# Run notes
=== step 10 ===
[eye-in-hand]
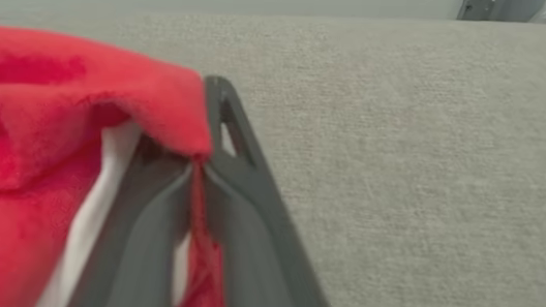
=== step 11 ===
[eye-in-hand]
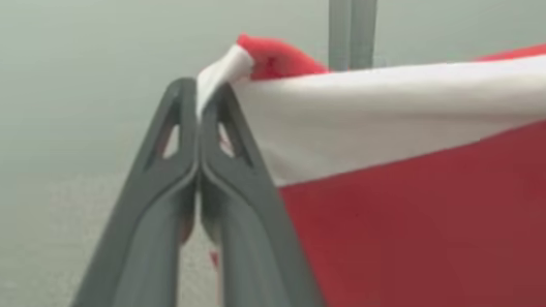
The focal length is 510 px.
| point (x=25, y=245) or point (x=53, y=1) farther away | point (x=53, y=1) |
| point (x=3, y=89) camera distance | 56.2 cm |
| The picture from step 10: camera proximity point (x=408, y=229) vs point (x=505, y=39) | point (x=408, y=229) |
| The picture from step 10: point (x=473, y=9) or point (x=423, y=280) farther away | point (x=473, y=9) |
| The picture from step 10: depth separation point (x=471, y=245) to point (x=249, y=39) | 7.6 cm |
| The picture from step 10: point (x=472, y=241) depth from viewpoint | 19.5 cm |
